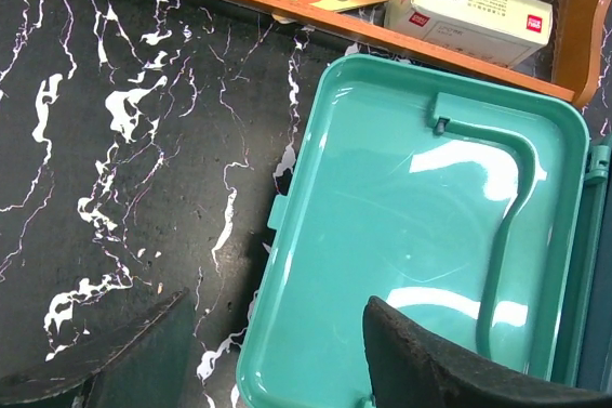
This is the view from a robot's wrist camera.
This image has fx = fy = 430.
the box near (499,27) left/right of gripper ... Right.
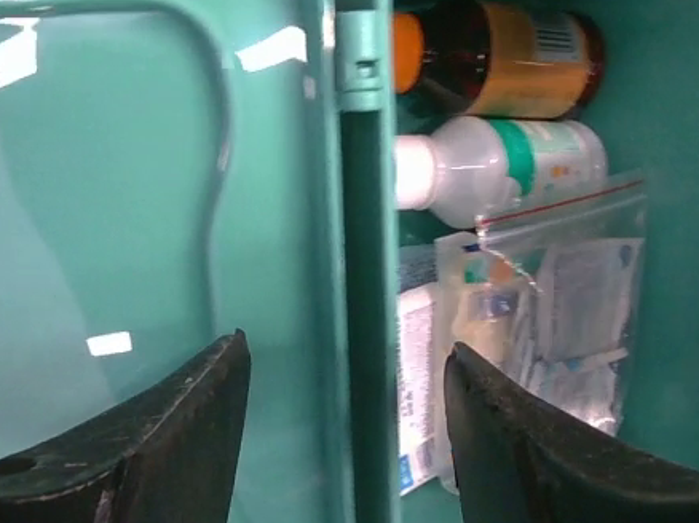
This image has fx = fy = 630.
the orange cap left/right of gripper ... Right.
